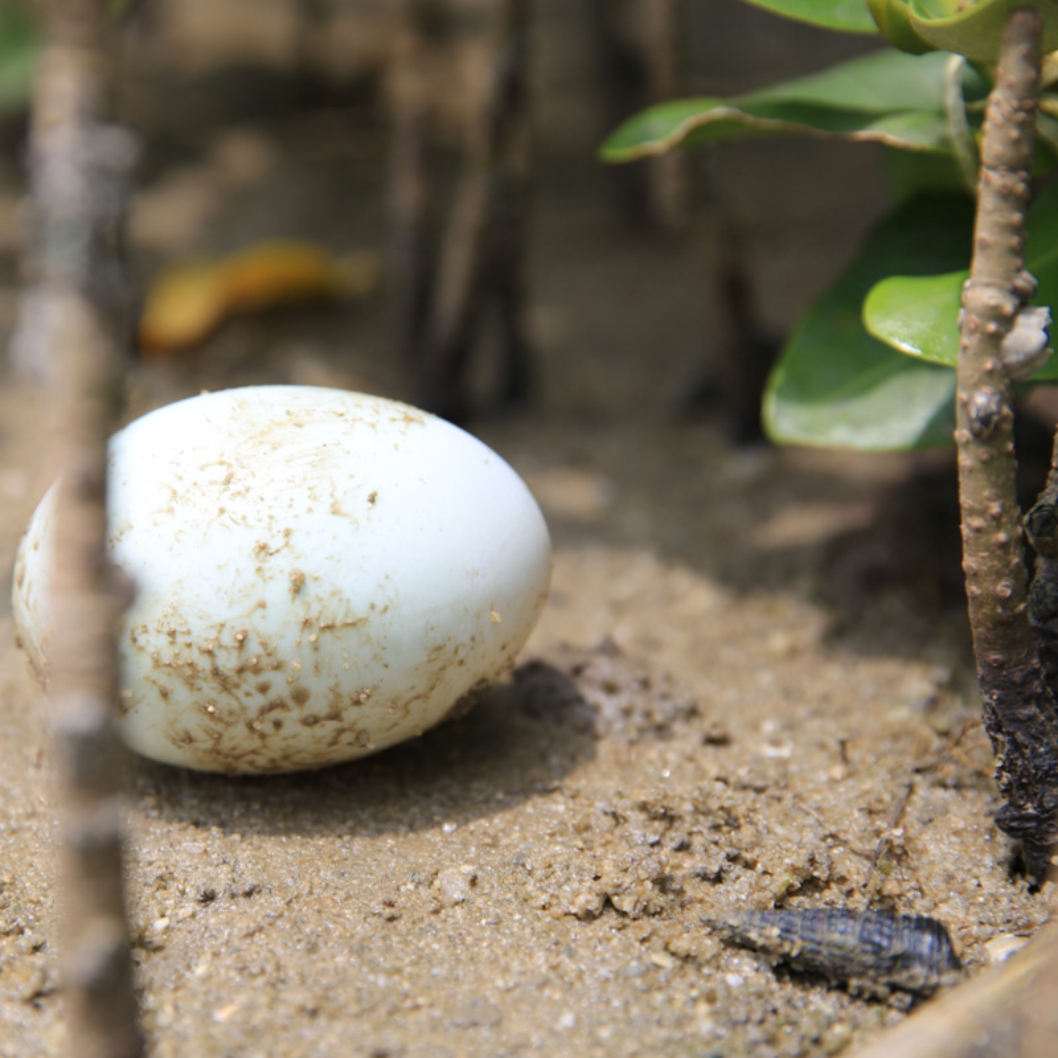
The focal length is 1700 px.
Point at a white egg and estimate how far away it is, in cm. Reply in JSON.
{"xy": [300, 577], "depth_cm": 18.0}
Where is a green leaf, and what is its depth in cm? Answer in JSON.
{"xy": [811, 107], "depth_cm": 22.3}
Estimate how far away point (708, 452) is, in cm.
30.0
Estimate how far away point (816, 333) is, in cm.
23.0
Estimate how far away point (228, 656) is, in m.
0.18
